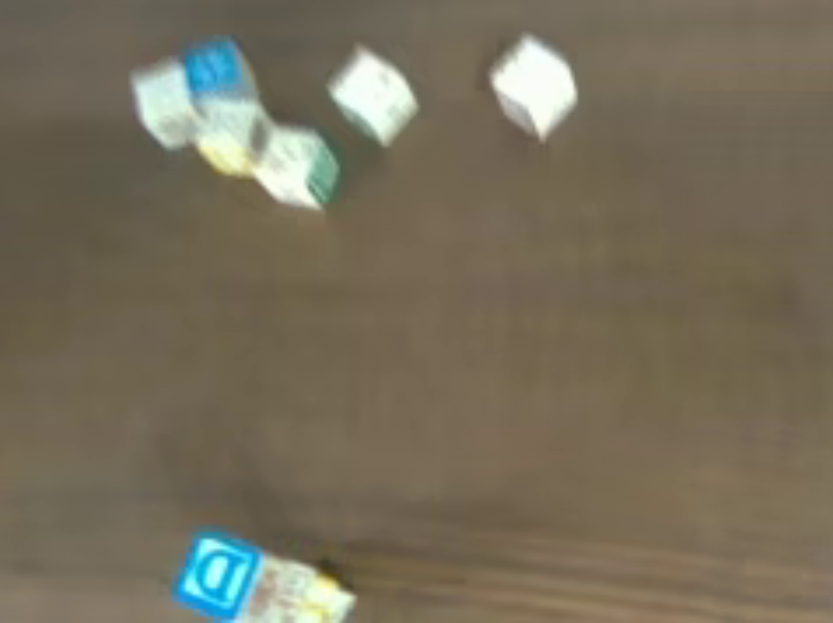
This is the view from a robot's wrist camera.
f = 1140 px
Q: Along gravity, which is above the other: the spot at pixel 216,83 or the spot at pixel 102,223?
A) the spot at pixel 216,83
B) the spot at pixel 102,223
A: A
